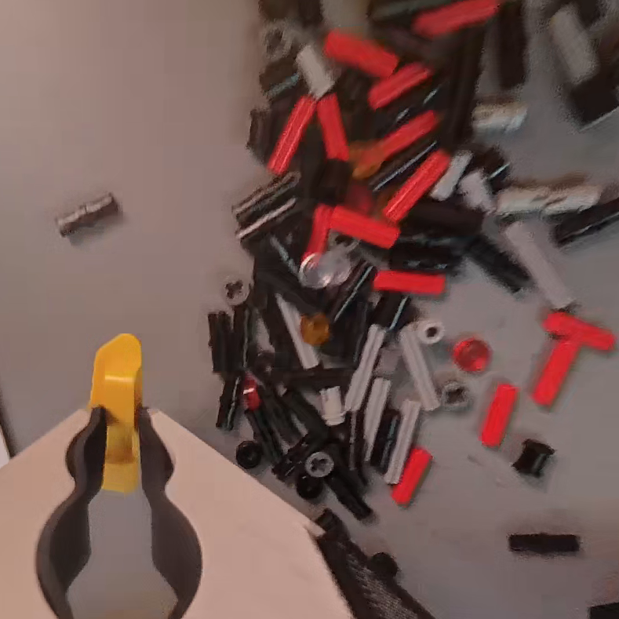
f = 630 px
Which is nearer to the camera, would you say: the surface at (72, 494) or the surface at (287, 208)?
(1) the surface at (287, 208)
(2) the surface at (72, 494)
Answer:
2
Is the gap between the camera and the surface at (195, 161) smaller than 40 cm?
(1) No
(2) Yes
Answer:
2
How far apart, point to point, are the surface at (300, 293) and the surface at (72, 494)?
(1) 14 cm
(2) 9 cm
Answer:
2
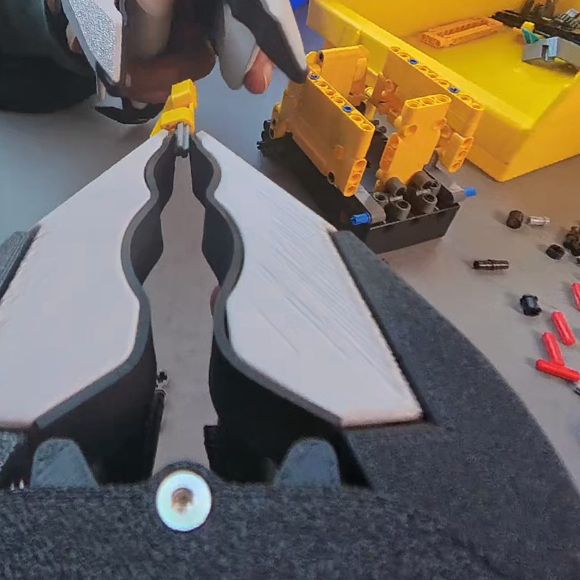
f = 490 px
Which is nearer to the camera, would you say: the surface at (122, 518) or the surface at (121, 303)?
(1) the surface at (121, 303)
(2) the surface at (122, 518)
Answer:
2
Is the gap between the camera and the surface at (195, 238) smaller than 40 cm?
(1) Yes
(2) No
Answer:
1
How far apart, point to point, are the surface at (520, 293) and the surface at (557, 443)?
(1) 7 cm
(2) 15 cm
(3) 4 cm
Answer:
1
